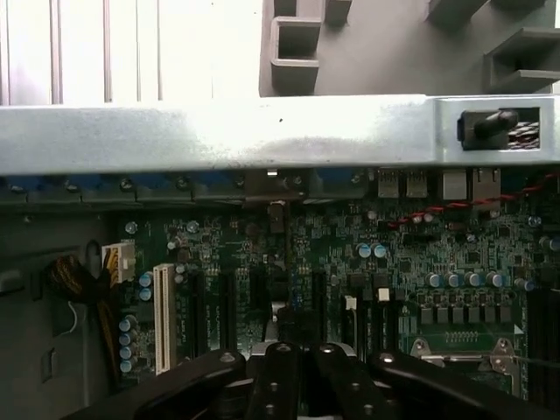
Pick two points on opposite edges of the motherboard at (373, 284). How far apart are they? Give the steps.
Actual size ≈ 28.0 cm
Opposite edges: (122, 284), (540, 284)
Size in the image = 540 - 122 = 418 px
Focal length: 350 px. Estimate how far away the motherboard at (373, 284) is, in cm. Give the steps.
Depth = focal length × actual size / size in the image = 350 × 28.0 / 418 = 23.4 cm
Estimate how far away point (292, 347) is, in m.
0.107
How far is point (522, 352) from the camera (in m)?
0.228
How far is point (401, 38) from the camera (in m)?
0.243
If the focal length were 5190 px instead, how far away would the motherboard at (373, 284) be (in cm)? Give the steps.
Depth = focal length × actual size / size in the image = 5190 × 28.0 / 418 = 347.7 cm
